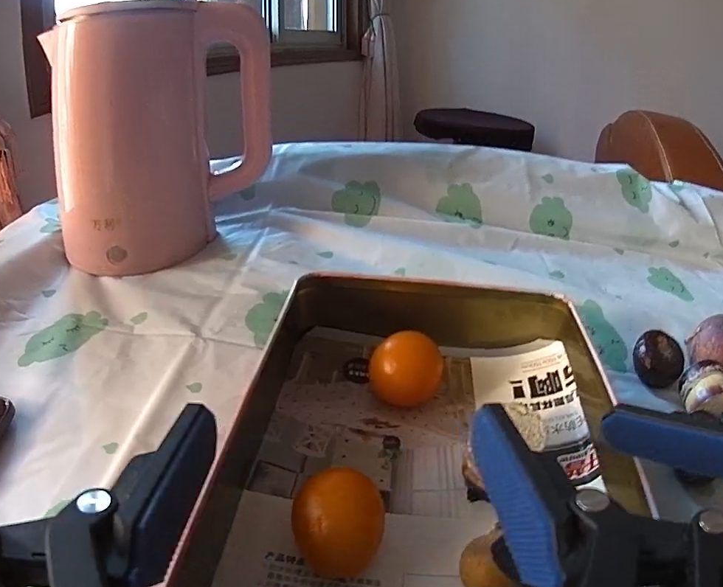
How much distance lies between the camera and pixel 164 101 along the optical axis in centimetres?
29.1

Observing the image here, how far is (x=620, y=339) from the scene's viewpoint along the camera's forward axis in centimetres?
27.1

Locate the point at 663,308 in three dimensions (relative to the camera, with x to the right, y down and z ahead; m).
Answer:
(0.246, 0.012, 0.307)

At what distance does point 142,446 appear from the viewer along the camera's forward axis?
0.185m

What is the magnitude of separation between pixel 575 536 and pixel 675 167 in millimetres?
1462

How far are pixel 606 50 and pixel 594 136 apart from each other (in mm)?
506

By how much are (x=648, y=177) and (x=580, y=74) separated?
3.769ft

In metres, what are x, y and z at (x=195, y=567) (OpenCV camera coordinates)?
(-0.051, 0.086, 0.116)

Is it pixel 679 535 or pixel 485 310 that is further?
pixel 485 310

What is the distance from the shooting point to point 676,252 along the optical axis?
391 mm

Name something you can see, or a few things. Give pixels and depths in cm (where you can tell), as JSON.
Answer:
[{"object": "yellowish fruit", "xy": [485, 568]}, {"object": "tray", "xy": [237, 447], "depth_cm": 15.5}, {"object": "counter", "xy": [119, 351], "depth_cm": 24.4}]

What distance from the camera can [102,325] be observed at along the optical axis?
0.266 m

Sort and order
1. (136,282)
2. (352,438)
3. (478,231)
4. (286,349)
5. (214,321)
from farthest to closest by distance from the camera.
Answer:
(478,231) → (136,282) → (214,321) → (286,349) → (352,438)

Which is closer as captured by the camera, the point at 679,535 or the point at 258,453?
the point at 679,535

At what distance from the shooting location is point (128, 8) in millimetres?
237

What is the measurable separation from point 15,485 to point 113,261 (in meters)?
0.203

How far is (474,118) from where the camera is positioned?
2.090 meters

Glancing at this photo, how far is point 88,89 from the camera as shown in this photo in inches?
10.08
